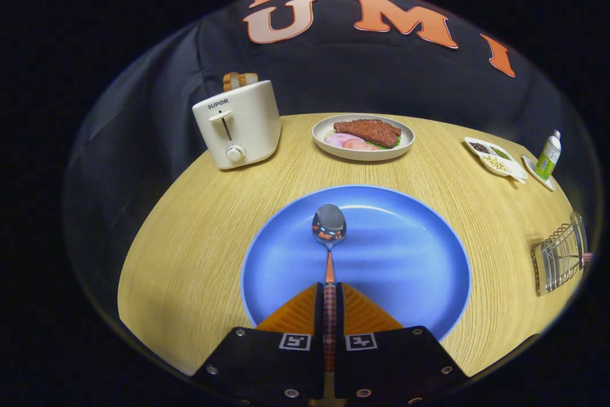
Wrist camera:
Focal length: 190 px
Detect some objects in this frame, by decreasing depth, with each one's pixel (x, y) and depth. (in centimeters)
1. white divided plate: [323, 129]; 36.0 cm
2. cooked meat: [377, 131]; 31.6 cm
3. white toaster: [240, 126]; 23.4 cm
4. blue plate: [395, 250]; 17.1 cm

